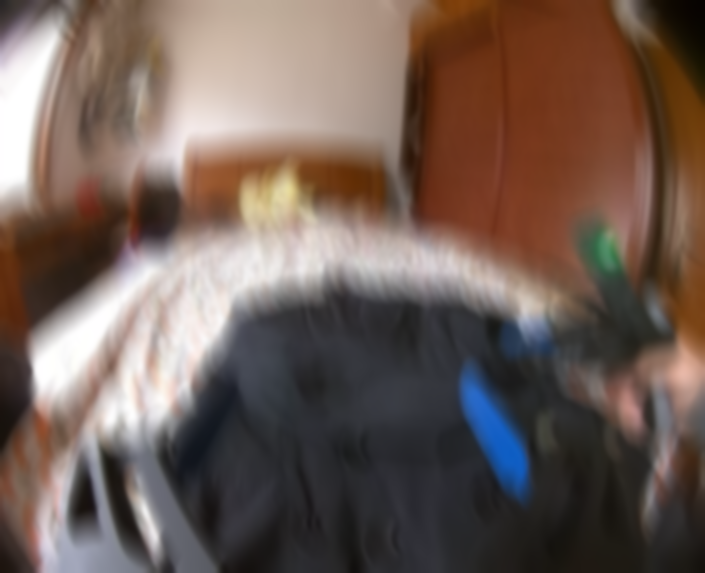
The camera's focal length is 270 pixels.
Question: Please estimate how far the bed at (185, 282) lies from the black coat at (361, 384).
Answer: 504 millimetres

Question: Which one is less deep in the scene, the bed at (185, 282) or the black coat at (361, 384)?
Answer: the black coat

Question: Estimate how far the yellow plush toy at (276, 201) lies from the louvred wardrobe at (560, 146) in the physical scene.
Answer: 1555 millimetres

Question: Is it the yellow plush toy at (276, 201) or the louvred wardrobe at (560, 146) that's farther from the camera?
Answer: the yellow plush toy

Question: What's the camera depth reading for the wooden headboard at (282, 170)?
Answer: 1717 millimetres

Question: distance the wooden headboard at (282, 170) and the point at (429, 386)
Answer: 1812 millimetres

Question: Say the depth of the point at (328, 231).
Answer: 1452 millimetres

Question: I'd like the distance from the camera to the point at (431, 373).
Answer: 346 millimetres

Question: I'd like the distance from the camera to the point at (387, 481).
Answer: 194 millimetres

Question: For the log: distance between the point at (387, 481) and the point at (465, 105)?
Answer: 1701 millimetres

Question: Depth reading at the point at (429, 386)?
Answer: 319 millimetres

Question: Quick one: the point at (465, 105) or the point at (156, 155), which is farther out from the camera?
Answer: the point at (156, 155)

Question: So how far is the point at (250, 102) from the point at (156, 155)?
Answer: 808 millimetres

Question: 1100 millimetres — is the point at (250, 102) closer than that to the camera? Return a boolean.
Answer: false

